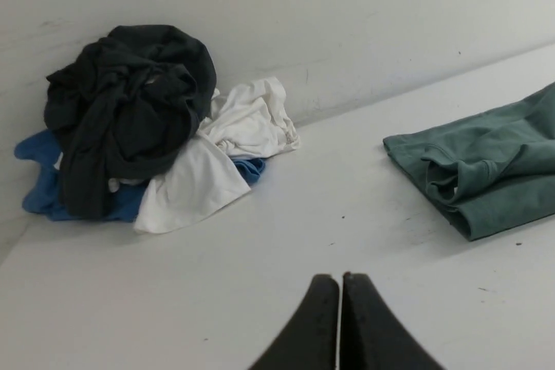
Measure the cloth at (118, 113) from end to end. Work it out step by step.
Physical size ≈ 23.8 cm
Opposite edges: (63, 154), (206, 49)
Apparent size = √((206 - 63)² + (154 - 49)²) = 177 px
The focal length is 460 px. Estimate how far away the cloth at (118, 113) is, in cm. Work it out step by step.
Distance from the camera = focal length × physical size / apparent size = 460 × 23.8 / 177 = 61.9 cm
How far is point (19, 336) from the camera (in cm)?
43.9
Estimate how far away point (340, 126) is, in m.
0.729
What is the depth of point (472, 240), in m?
0.397
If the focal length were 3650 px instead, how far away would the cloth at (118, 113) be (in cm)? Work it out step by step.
Distance from the camera = focal length × physical size / apparent size = 3650 × 23.8 / 177 = 490.8 cm
